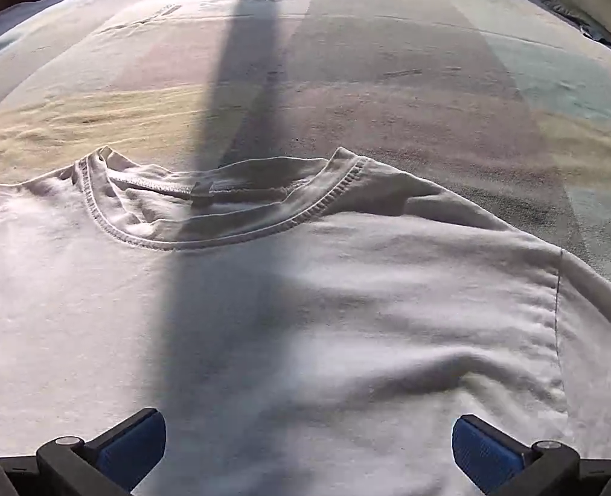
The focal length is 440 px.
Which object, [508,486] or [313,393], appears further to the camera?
[313,393]

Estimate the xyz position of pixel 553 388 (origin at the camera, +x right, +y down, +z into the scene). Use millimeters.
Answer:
(109, 58, 168)

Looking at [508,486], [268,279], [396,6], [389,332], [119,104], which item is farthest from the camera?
[396,6]

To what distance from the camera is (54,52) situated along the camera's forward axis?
1.857ft

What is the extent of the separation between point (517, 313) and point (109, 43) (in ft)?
1.964

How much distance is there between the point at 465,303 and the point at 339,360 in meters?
0.070

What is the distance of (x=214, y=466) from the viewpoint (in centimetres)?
15.5

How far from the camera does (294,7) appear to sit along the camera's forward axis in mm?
613

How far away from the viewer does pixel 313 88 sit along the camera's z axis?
378 millimetres

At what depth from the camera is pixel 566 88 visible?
412mm

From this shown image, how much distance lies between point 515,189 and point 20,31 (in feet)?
3.382

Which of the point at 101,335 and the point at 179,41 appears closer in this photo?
the point at 101,335

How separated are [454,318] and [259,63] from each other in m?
0.341

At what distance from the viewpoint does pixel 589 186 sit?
11.14 inches

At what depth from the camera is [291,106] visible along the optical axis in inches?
13.90

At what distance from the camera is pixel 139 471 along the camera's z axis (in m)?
0.102

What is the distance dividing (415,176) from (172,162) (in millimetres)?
166

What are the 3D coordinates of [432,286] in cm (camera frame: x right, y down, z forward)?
(6.2, 1.8, 21.6)

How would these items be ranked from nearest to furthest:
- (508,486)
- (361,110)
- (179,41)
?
(508,486), (361,110), (179,41)

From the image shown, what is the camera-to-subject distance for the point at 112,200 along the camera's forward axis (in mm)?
277

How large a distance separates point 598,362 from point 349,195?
0.163 meters

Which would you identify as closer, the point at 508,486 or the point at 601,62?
the point at 508,486

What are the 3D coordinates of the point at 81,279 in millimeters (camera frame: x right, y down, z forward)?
(-125, 14, 231)
